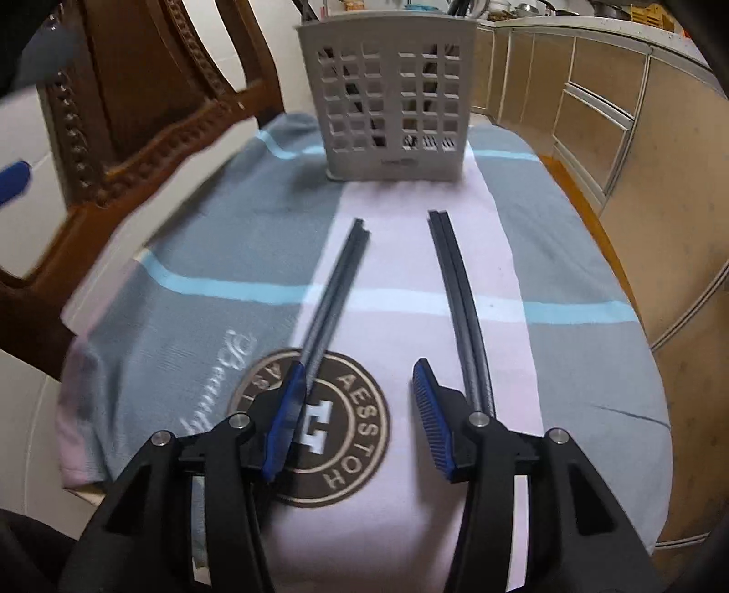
- Which of the holder at x=387, y=101 and the spot at pixel x=310, y=326 is at the front, depth-wise? Tell me briefly.
- Closer: the spot at pixel x=310, y=326
- The spot at pixel x=311, y=225 and the spot at pixel x=147, y=353: which one is nearer to the camera? Tell me briefly.
- Closer: the spot at pixel x=147, y=353
- Find the real distance, not the image one, between the spot at pixel x=428, y=356 and the spot at pixel x=541, y=434. Roughly is fine. Tell me briefly.
- Around 7 cm.
